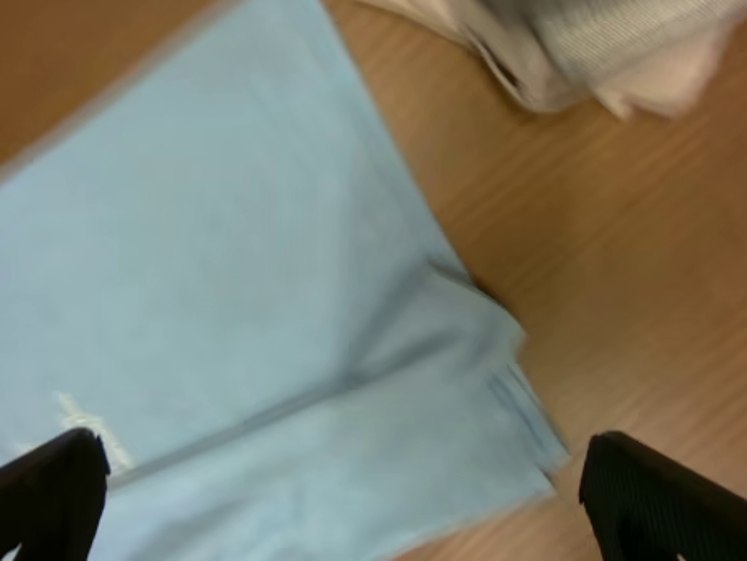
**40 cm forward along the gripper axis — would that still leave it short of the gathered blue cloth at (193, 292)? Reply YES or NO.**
NO

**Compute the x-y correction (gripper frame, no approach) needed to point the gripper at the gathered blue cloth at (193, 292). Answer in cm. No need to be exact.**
left by 9, down by 8

